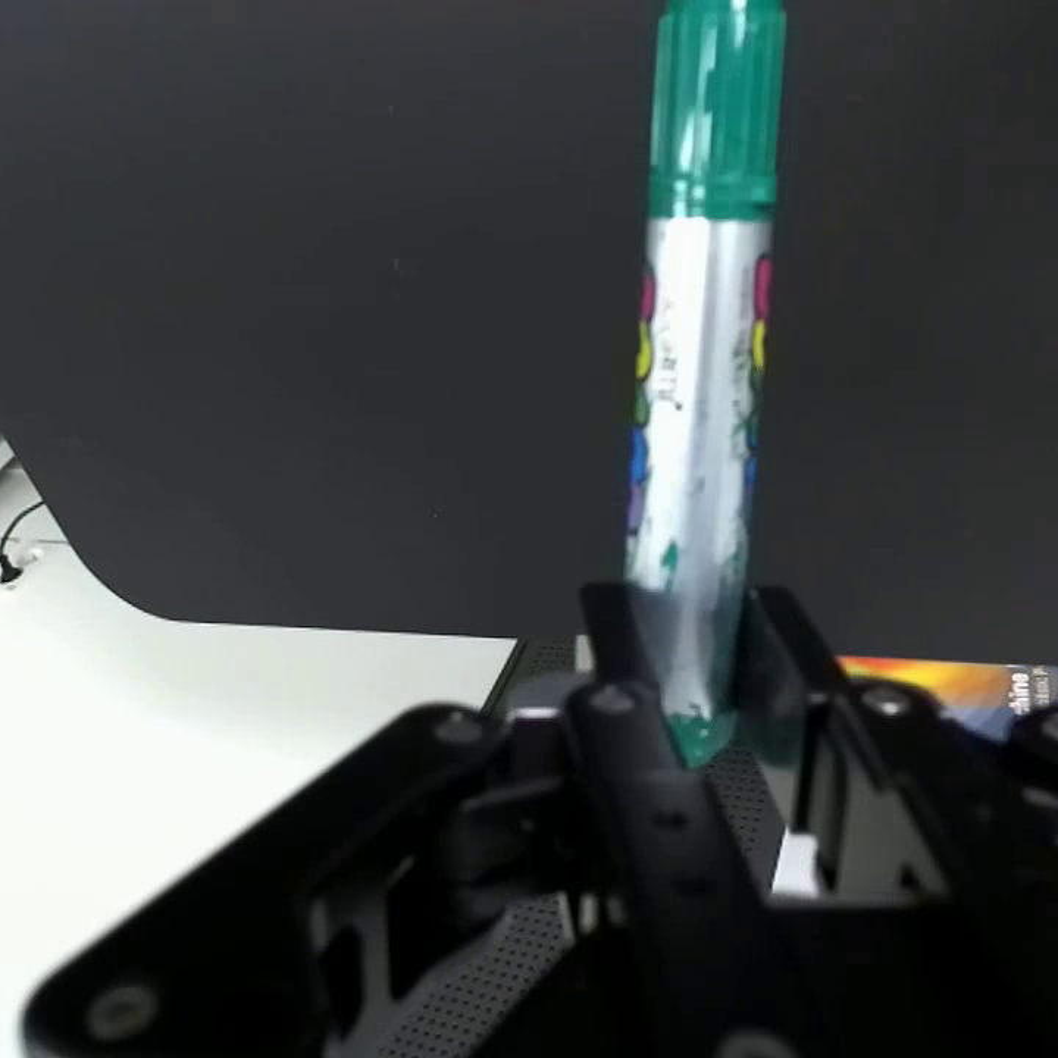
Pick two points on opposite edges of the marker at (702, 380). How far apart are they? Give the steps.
Actual size ≈ 1.8 cm
Opposite edges: (637, 376), (760, 384)
Size in pixels = √((760 − 637)² + (384 − 376)²) = 123 px
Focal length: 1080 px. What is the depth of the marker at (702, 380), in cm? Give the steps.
Depth = focal length × actual size ÷ size in pixels = 1080 × 1.8 ÷ 123 = 15.8 cm
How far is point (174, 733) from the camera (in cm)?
118.6
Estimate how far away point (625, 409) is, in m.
0.429
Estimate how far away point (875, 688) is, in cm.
13.1
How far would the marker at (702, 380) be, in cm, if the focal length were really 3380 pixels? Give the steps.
Depth = focal length × actual size ÷ size in pixels = 3380 × 1.8 ÷ 123 = 49.5 cm
